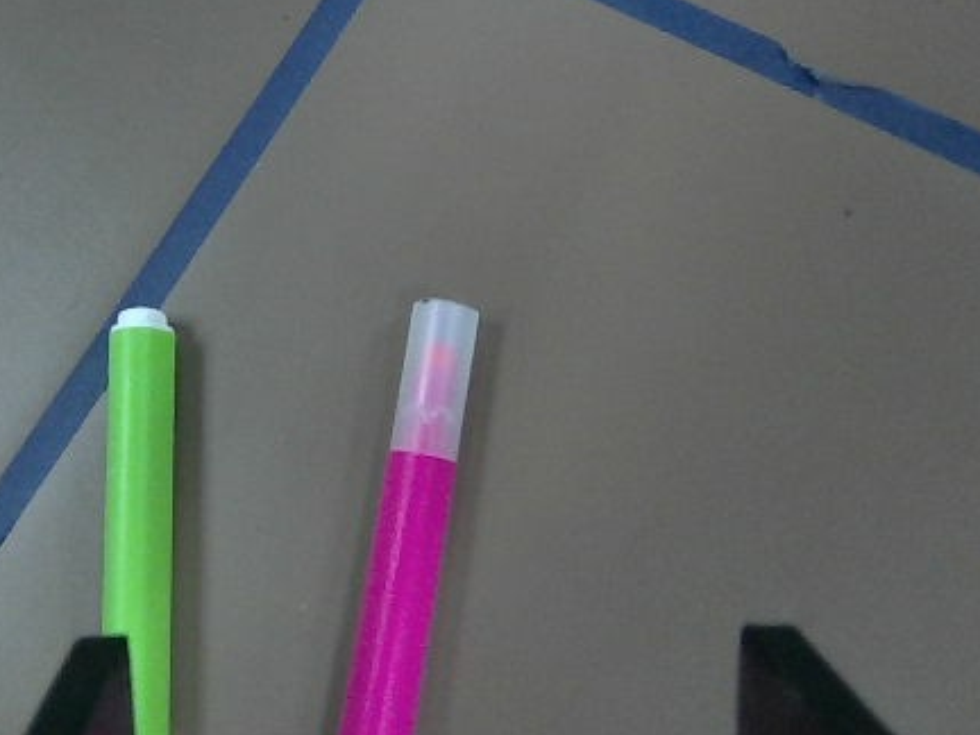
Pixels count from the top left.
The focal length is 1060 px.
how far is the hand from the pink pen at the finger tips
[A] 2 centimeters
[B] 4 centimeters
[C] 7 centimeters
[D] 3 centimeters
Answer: C
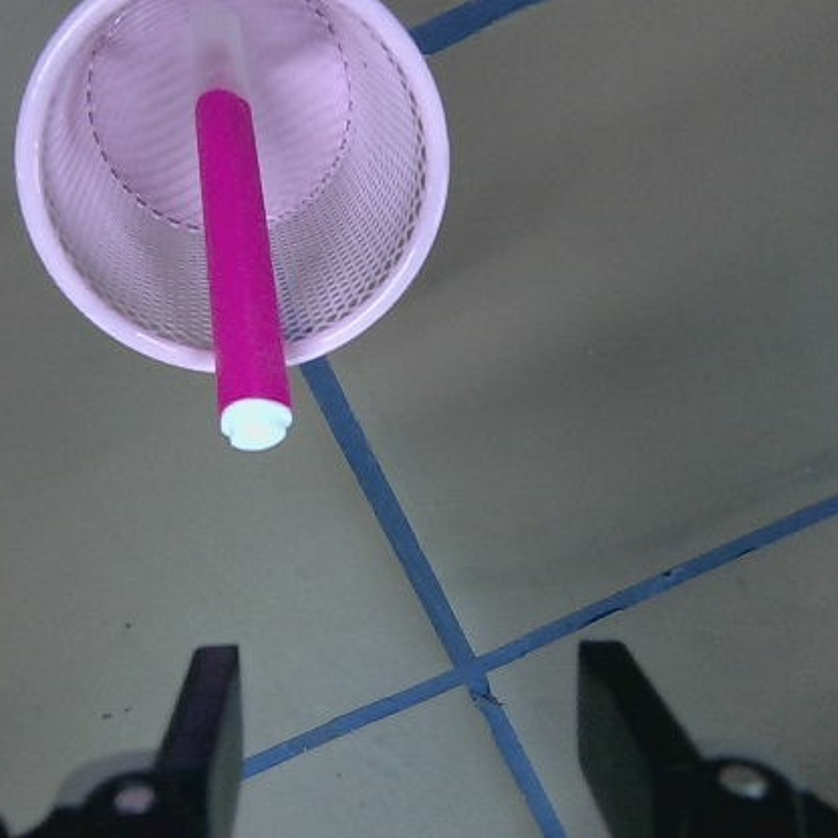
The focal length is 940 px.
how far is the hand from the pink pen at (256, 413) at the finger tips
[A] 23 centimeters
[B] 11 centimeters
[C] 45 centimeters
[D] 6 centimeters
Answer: D
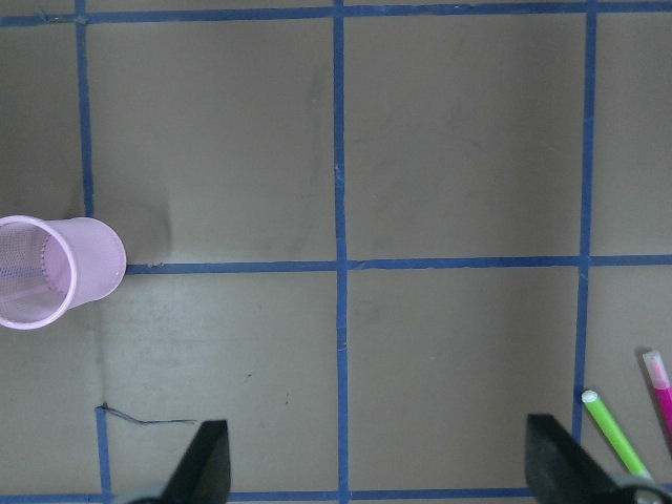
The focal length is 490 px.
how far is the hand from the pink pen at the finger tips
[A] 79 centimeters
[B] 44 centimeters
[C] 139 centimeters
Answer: B
